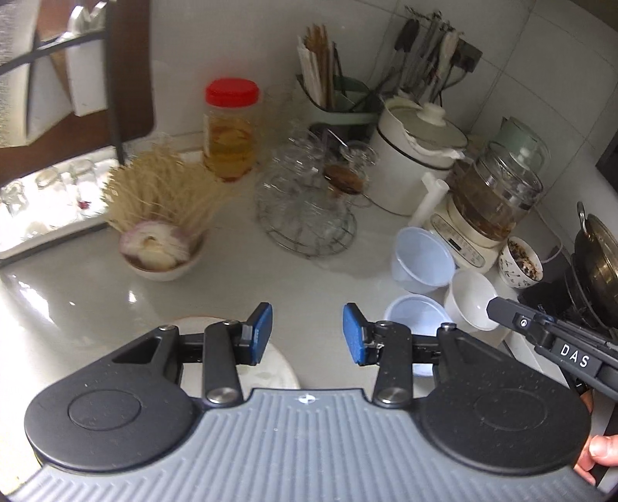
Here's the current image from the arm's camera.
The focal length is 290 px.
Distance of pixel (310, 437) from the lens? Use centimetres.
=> roughly 4.7 centimetres
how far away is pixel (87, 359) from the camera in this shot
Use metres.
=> roughly 0.252 metres
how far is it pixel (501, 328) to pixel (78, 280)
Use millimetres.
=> roughly 712 millimetres
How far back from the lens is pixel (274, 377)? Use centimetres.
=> roughly 28.4 centimetres
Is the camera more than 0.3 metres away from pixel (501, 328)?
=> yes
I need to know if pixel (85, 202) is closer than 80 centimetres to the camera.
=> yes
